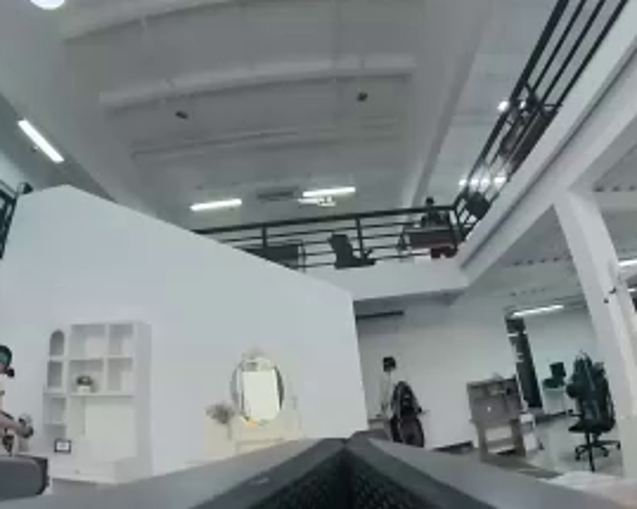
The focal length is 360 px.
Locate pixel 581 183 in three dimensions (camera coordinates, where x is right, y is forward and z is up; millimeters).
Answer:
(1964, 2254, 553)

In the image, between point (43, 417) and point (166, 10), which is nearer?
point (43, 417)

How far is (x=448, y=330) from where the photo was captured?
5.415 meters

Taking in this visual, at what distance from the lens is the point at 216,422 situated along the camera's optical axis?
2734mm

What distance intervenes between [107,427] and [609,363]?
4.034m

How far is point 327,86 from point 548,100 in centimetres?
387.5

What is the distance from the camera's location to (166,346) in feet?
10.016

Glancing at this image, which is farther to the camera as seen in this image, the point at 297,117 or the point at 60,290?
the point at 297,117

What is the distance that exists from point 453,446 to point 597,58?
5125mm

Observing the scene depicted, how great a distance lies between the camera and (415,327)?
5468 mm

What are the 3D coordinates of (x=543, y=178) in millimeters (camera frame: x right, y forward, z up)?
(1884, 2639, 656)

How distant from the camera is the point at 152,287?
10.748ft

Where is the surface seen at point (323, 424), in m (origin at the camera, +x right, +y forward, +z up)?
(0.023, 2.720, -1.382)

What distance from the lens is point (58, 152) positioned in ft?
19.342

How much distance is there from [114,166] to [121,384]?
19.490ft

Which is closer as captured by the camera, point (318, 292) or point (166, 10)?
point (318, 292)

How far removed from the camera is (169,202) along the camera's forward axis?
28.031ft

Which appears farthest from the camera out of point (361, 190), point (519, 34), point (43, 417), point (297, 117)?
point (361, 190)

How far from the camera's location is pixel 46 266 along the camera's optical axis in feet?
11.026

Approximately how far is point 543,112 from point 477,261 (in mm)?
2051

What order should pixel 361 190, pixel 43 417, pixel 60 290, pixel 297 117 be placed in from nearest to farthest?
1. pixel 43 417
2. pixel 60 290
3. pixel 297 117
4. pixel 361 190

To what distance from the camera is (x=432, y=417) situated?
4.910 m

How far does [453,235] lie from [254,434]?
3894 millimetres
